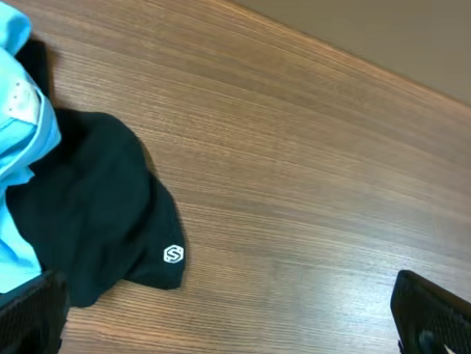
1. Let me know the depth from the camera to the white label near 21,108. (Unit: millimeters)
230 mm
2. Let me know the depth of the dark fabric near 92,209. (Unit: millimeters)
282 mm
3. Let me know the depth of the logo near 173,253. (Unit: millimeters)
314 mm
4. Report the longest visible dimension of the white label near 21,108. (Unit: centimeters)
2.6 cm
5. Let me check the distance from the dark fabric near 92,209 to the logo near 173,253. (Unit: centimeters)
8.4 cm
